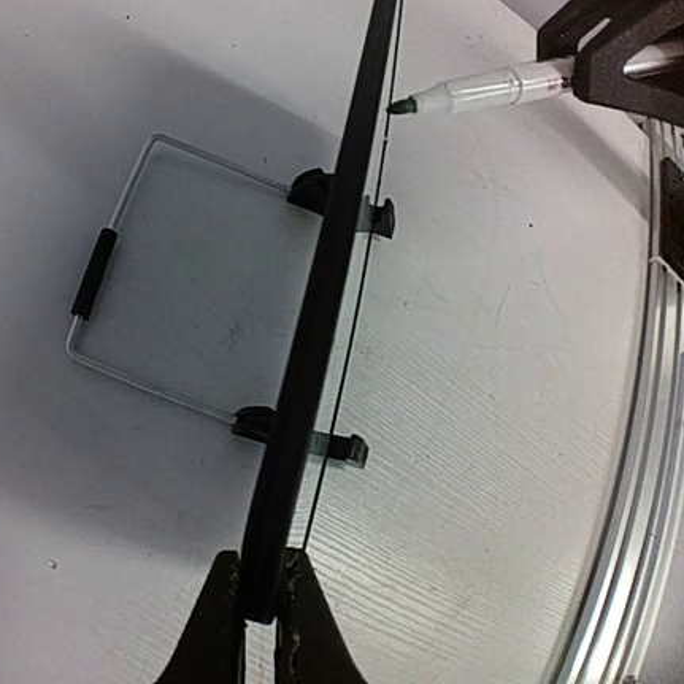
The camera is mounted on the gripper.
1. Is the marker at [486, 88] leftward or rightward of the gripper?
Right
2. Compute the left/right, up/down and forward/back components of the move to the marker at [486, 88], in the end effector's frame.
Right: 2.0 inches; up: 3.2 inches; forward: 2.5 inches
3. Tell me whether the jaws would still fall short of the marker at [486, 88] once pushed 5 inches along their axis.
No
